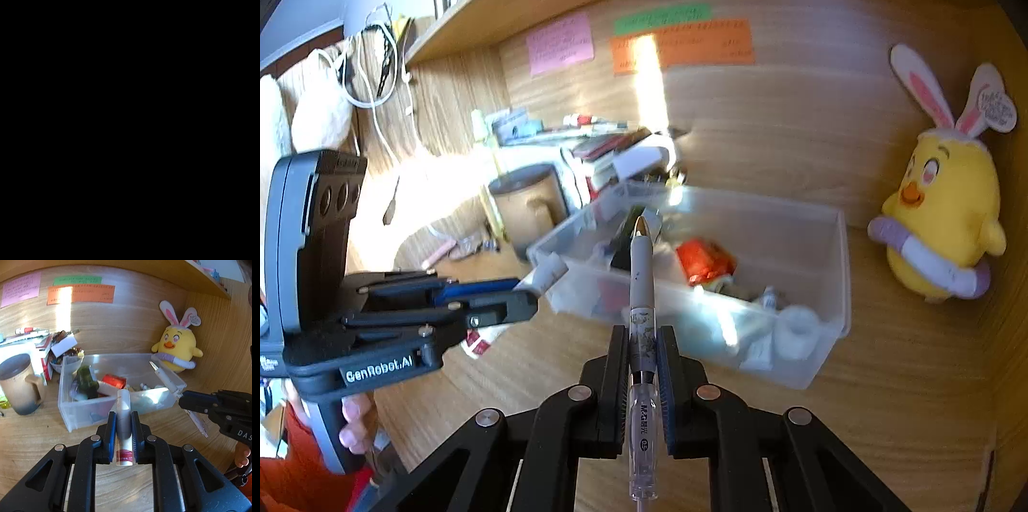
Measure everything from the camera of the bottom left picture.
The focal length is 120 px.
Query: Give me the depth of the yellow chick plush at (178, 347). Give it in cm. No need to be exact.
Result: 36 centimetres
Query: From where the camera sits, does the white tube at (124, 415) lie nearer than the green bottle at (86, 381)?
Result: yep
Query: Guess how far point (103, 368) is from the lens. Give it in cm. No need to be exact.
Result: 32 centimetres
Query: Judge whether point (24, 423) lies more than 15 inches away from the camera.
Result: nope
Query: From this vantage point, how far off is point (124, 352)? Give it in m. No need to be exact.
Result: 0.45 metres
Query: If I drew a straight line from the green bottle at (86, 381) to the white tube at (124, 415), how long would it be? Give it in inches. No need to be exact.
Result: 6 inches
